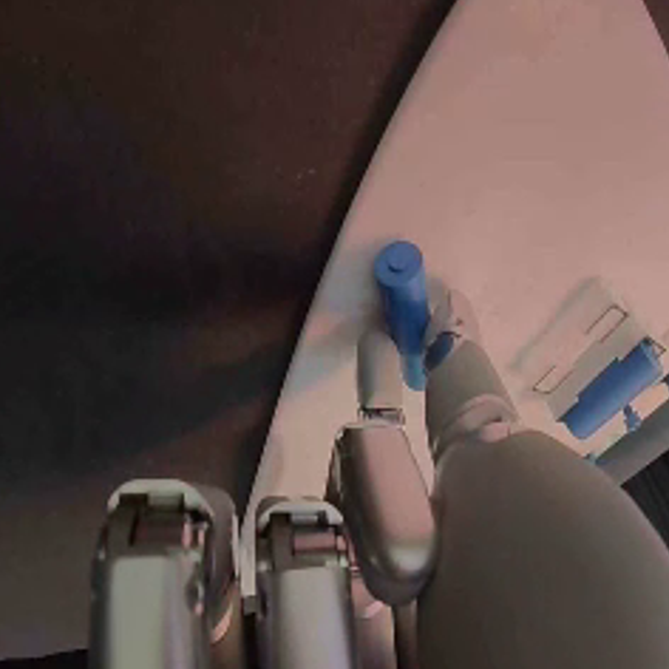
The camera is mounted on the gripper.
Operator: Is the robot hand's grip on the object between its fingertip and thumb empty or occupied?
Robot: Occupied
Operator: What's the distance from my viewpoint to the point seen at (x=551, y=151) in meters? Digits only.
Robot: 0.101
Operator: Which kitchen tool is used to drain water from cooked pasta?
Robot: A colander
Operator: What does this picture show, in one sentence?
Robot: A robotic hand with metallic fingers pinches a blue cylinder above a pale, curved-edged table, with another blue cylindrical item off to the right.
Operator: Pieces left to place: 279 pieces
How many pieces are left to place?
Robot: 279 pieces
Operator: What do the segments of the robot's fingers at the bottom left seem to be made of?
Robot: Metal
